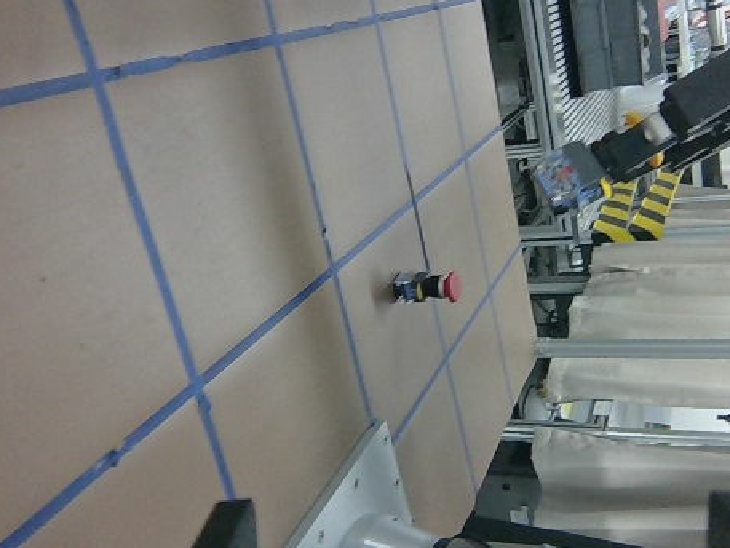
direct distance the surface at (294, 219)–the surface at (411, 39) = 16 inches
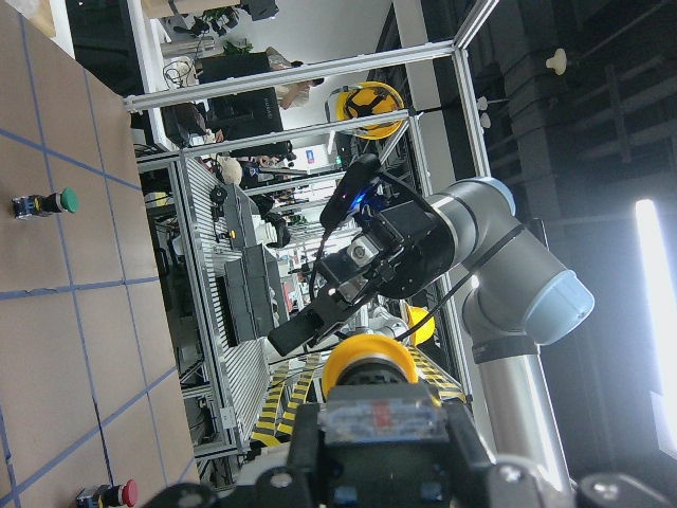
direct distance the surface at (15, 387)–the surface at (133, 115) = 53 inches
